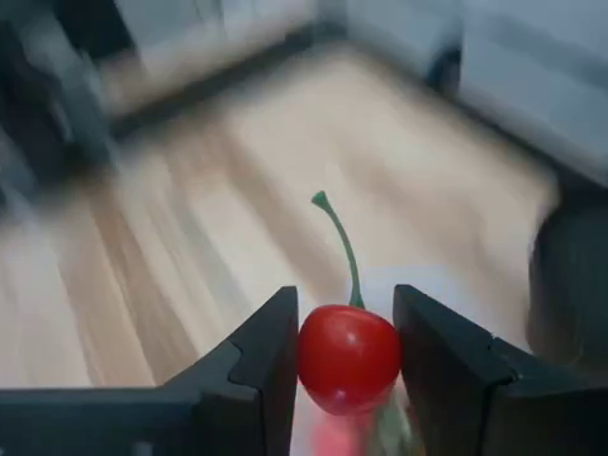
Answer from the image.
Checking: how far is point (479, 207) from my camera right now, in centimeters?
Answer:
Approx. 35.2cm.
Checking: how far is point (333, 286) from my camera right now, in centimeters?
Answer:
Approx. 32.8cm.
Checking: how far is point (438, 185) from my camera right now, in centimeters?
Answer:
Approx. 37.3cm.
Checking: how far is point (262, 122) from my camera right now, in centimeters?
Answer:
Approx. 46.7cm.
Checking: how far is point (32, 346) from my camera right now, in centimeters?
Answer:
Approx. 33.7cm.
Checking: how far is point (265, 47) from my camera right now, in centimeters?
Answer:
Approx. 53.6cm.
